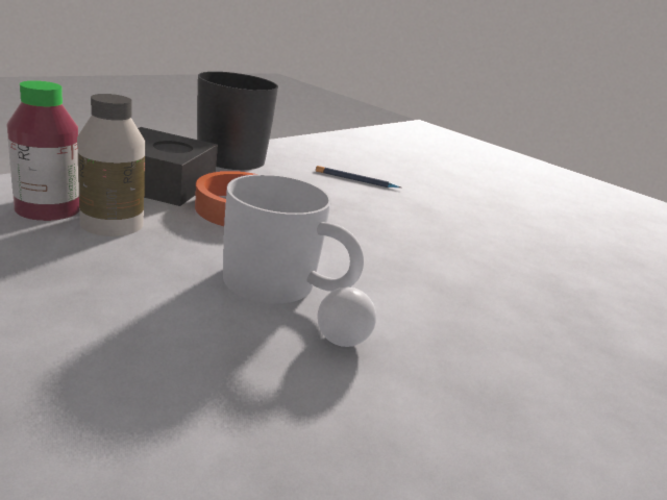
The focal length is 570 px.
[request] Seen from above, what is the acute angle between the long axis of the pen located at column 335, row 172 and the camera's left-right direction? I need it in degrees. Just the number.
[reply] 12
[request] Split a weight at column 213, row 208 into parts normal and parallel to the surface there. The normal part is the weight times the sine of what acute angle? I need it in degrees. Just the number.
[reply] 0
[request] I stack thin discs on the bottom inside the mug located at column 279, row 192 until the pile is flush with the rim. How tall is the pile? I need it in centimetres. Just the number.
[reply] 7
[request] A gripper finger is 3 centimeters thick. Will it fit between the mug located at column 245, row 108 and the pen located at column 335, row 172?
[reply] yep
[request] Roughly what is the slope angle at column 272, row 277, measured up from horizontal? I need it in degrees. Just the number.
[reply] 87
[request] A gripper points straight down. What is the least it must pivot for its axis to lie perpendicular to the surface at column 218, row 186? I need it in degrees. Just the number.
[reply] 90
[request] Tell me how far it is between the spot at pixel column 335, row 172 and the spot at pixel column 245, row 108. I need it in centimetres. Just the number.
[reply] 14
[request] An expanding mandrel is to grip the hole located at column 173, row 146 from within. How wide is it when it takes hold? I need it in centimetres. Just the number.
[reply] 4
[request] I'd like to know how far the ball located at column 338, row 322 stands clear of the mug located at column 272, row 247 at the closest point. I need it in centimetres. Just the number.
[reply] 1
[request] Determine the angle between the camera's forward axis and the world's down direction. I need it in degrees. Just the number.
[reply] 64
